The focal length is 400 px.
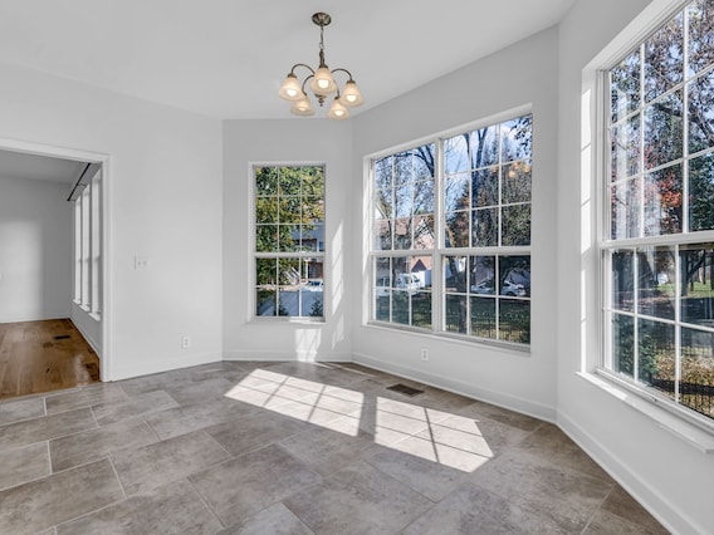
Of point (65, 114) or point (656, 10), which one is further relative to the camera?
point (65, 114)

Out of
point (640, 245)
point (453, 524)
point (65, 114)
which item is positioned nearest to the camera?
point (453, 524)

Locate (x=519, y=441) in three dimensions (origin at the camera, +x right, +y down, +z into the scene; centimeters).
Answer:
(108, 116, 262)

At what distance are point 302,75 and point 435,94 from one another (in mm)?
1275

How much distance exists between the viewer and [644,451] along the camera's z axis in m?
1.99

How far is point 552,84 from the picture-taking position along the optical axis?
9.60 ft

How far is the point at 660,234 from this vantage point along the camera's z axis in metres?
2.08

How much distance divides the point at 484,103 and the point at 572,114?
0.84 metres

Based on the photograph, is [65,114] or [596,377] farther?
[65,114]

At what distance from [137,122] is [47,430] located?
118 inches

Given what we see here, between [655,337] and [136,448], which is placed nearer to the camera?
[655,337]

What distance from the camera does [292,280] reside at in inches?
190

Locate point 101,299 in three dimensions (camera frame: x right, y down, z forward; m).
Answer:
(-2.63, 0.33, 4.08)

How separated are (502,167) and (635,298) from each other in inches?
59.4

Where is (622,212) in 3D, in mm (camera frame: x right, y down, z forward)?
(1621, -333, 2400)

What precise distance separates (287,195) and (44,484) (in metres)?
3.47

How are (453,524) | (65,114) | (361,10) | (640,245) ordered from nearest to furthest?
(453,524), (640,245), (361,10), (65,114)

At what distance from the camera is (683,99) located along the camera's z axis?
1.95 m

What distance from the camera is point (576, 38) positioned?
264 centimetres

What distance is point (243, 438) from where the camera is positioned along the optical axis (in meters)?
2.68

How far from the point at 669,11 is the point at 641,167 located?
77 centimetres

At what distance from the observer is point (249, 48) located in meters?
3.24

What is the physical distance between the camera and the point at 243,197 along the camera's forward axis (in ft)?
15.6
